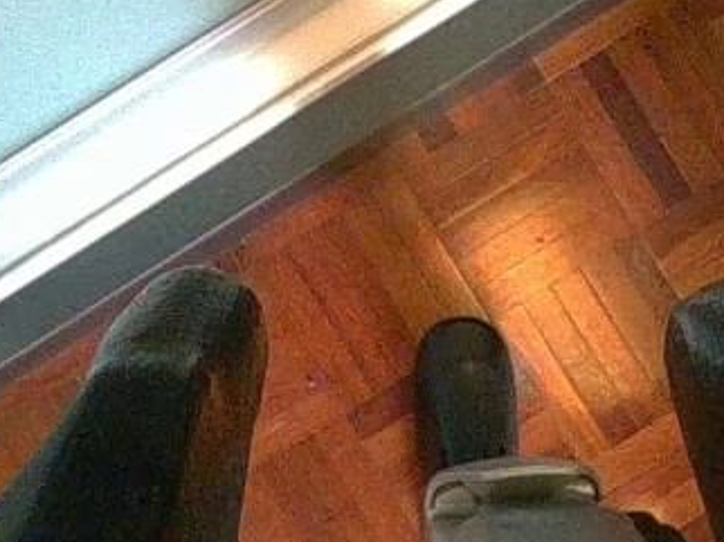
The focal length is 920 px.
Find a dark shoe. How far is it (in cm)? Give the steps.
Position in the image: (462, 365)
Edge pixels: (419, 397), (513, 392)
Apparent size = sqrt((513 - 419)^2 + (397 - 392)^2) = 94 px
Physical size ≈ 6.5 cm
Depth = focal length * physical size / apparent size = 920 * 6.5 / 94 = 63.6 cm
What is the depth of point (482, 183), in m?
0.656
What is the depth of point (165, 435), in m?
0.069
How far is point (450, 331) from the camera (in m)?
0.643
